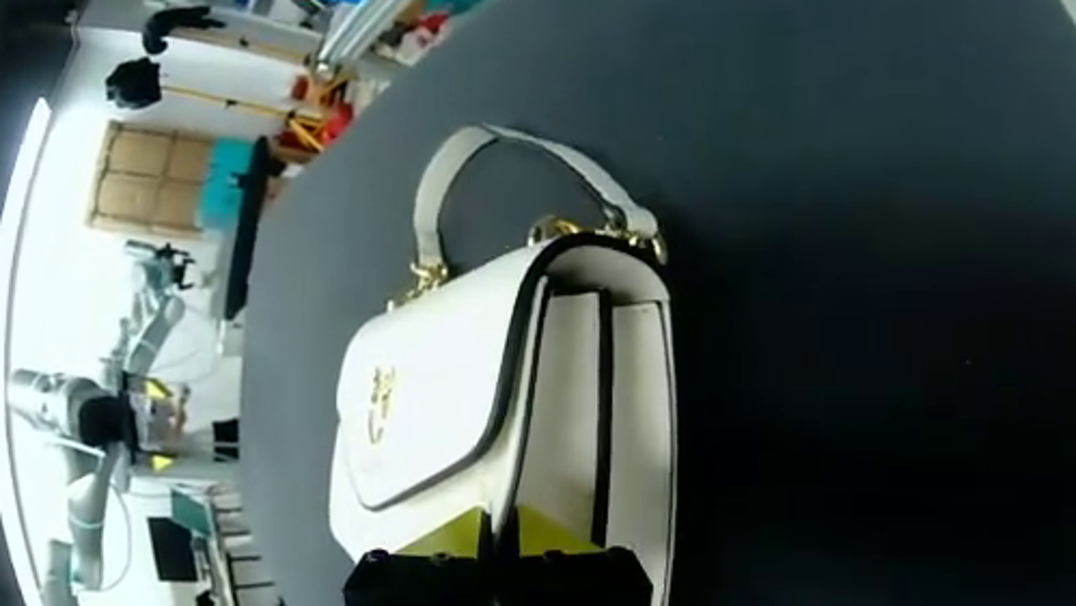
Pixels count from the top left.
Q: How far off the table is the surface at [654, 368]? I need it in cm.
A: 2.5cm
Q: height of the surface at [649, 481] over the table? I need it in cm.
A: 2.8cm
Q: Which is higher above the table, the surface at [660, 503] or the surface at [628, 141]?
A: The surface at [660, 503]
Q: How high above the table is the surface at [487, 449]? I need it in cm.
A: 7.8cm
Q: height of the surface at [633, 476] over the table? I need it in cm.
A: 3.1cm
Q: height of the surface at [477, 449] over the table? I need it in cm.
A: 8.1cm
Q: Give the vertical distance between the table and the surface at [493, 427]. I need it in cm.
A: 7.9cm
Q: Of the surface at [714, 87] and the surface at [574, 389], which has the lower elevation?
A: The surface at [714, 87]
